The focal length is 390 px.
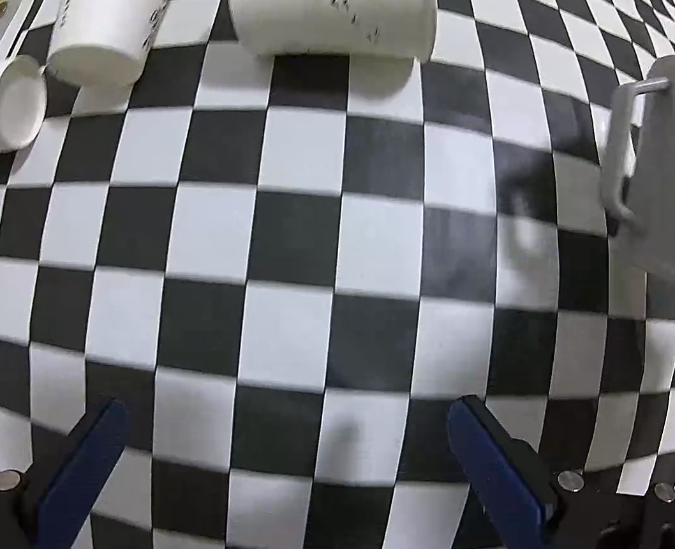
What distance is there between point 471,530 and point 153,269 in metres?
0.212

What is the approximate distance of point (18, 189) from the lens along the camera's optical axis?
0.553 feet

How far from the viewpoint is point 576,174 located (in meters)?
0.193

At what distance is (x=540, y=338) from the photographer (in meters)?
0.180

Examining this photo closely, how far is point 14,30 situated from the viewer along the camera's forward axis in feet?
0.590

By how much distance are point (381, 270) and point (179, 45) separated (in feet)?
0.556

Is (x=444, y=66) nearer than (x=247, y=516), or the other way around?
(x=247, y=516)

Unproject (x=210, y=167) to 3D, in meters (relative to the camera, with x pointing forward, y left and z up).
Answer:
(0.178, 0.060, 0.052)

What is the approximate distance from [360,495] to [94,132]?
0.769 ft

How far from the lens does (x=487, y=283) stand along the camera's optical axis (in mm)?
181

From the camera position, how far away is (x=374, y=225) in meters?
0.180

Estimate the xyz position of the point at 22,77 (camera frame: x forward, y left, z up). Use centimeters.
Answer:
(14.7, 17.4, 11.6)

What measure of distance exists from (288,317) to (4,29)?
32.6cm

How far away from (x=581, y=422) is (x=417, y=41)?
21.2cm

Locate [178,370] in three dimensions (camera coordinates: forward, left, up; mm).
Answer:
(166, 73, -44)

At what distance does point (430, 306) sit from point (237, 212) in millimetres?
99

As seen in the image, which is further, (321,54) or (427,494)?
(321,54)

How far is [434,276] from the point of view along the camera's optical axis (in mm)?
179

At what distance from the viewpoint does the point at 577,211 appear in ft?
0.623

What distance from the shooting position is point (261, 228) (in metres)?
0.176
